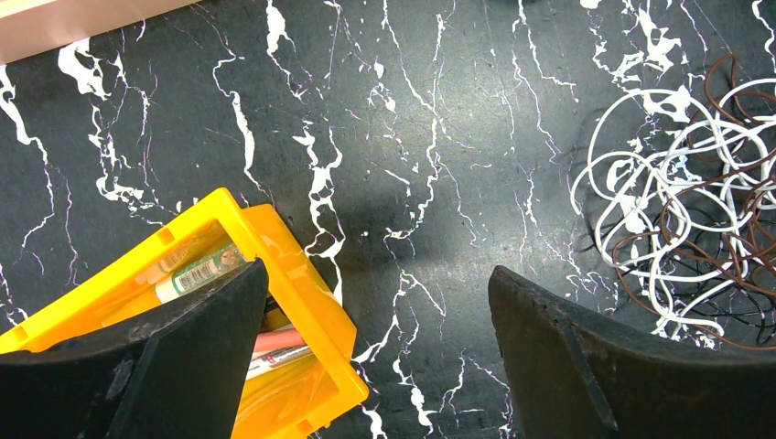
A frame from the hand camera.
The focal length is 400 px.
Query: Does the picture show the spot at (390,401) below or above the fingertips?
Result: below
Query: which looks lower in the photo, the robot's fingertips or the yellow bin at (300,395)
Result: the yellow bin at (300,395)
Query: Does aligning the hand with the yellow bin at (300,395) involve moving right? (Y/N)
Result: N
